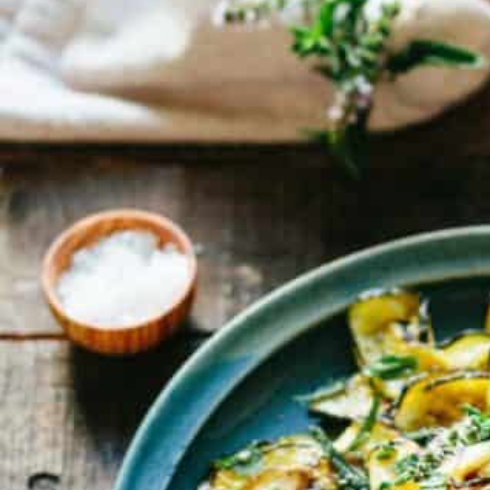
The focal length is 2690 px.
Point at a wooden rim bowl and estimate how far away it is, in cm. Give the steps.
Pixel: (117, 332)
Opposite edges: (97, 210), (136, 353)
Size in the image = sqrt((136 - 97)^2 + (353 - 210)^2) = 148 px
True size ≈ 5.4 cm
Distance = focal length * true size / size in the image = 2690 * 5.4 / 148 = 98.1 cm
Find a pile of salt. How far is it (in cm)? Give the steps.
Pixel: (124, 279)
Opposite edges: (59, 296), (188, 262)
Size in the image = sqrt((188 - 59)^2 + (296 - 262)^2) = 133 px
True size ≈ 5.0 cm
Distance = focal length * true size / size in the image = 2690 * 5.0 / 133 = 101.1 cm
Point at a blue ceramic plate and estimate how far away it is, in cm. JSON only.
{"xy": [265, 402], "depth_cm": 96.0}
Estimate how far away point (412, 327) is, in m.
0.971
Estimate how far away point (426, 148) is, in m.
1.085
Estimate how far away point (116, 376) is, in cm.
100.7
